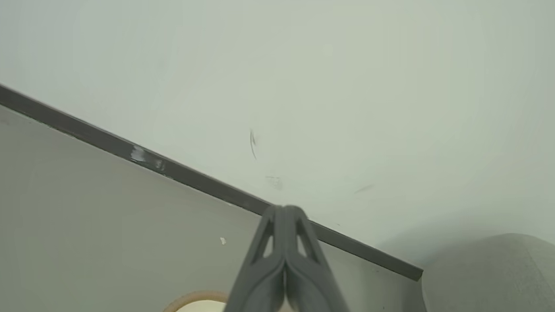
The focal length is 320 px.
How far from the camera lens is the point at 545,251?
518mm

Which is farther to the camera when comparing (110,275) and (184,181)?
(184,181)

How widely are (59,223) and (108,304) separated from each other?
0.490 ft

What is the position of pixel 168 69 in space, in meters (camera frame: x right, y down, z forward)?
(-0.186, -0.147, 0.560)

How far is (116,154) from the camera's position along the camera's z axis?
636 millimetres

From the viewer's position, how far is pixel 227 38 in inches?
20.32

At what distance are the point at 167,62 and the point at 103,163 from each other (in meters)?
0.226

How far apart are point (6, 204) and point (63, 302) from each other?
6.98 inches

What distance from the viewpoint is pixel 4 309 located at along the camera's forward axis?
15.19 inches

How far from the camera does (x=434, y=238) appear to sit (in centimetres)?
73.8

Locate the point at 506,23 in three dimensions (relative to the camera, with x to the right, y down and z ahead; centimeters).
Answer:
(33.4, -19.4, 45.4)

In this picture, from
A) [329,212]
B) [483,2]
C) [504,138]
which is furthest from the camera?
[329,212]

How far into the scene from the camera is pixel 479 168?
1.984ft

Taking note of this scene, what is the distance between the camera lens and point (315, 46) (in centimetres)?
50.8

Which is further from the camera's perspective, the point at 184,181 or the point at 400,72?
the point at 184,181

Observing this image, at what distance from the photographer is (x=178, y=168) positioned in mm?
680

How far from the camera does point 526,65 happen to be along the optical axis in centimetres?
48.4

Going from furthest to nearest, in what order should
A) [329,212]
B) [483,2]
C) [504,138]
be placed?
[329,212]
[504,138]
[483,2]

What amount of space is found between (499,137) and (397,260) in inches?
15.56

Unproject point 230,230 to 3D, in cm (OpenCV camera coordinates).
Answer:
(-9.4, 14.9, 64.0)

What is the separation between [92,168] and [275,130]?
0.338m

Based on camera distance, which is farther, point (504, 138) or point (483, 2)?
point (504, 138)

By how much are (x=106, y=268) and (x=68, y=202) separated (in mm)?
131
